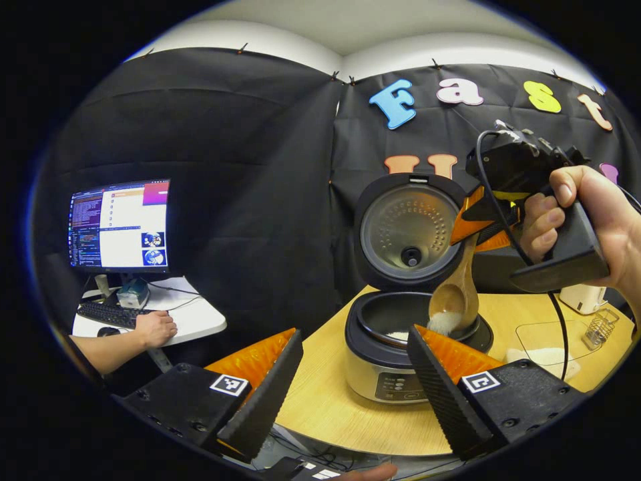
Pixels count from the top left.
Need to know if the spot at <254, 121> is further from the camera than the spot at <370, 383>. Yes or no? Yes
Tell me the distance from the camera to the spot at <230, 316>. Roughly 80.8 centimeters
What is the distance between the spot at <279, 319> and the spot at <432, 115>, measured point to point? Roughly 128.3 centimeters
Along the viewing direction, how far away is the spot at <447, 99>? Roughly 62.1 centimeters
